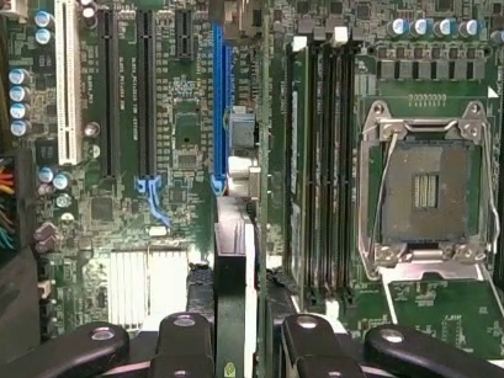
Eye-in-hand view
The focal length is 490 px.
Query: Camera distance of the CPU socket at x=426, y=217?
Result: about 27.7 cm
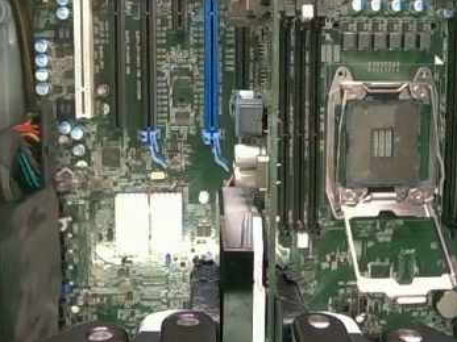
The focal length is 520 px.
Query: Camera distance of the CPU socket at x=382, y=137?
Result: about 35.1 cm
